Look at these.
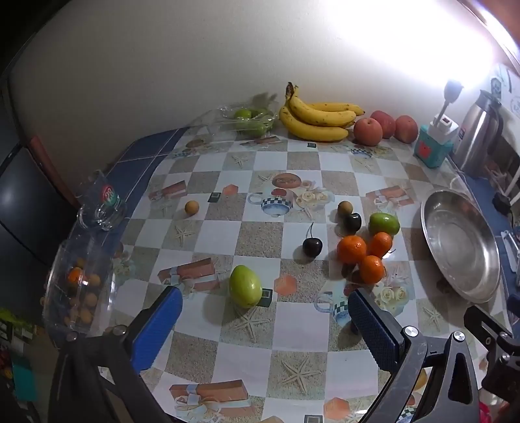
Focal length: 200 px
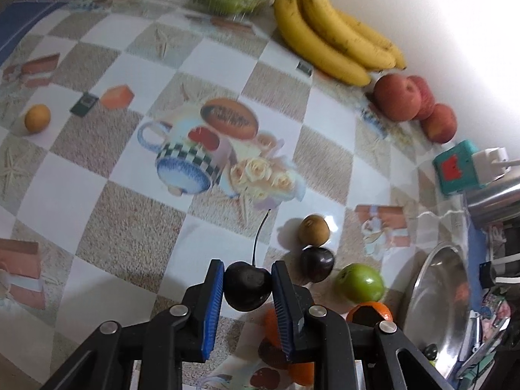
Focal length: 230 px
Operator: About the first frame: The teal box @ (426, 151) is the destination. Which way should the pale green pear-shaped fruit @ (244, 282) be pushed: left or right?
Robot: right
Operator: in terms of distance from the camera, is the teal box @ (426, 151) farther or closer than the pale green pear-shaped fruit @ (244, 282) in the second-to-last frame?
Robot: farther
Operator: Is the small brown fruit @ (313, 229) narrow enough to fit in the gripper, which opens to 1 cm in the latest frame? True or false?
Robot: false
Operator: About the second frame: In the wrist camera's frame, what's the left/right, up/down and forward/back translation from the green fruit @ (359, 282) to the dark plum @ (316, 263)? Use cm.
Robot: left: 3.8; up: 1.8; forward: 0.3
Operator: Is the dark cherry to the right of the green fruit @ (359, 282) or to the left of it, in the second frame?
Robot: left
